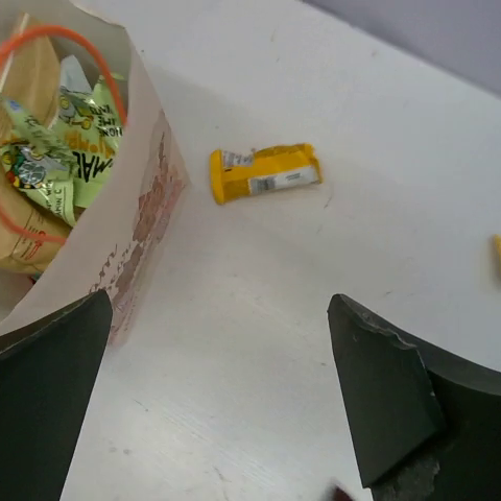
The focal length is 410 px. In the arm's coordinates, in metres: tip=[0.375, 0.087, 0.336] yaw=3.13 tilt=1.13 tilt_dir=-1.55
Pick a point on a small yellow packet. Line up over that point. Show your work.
Small yellow packet: pixel (279, 167)
Spot straight below the gripper: (244, 339)
Gap right in the picture ≈ 0.039 m
Gap up in the picture ≈ 0.191 m
Picture right, in the arm's axes = (cos(yaw), sin(yaw)) = (cos(3.13), sin(3.13)) = (-1.000, 0.012)
Picture up, in the arm's axes = (-sin(yaw), cos(yaw)) = (-0.012, -1.000)
Move = gap right × picture right + gap up × picture up = 0.039 × (-1.000, 0.012) + 0.191 × (-0.012, -1.000) = (-0.041, -0.191) m
New position = tip + move = (0.375, 0.087) + (-0.041, -0.191) = (0.334, -0.104) m
Length of the move = √((-0.041)² + (-0.191)²) = 0.195 m
Lined up already (within 0.02 m)? 0.195 ≥ 0.02, so no
